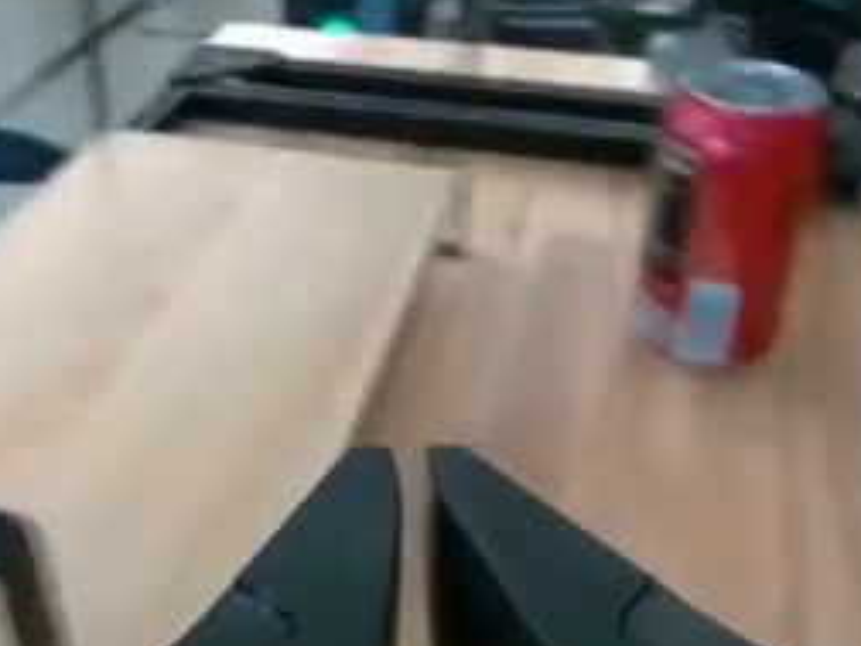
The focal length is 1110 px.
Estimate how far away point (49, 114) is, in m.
2.901
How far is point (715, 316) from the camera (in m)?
0.464
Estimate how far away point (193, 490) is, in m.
0.360
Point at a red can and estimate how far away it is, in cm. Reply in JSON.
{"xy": [736, 176], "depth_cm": 43.2}
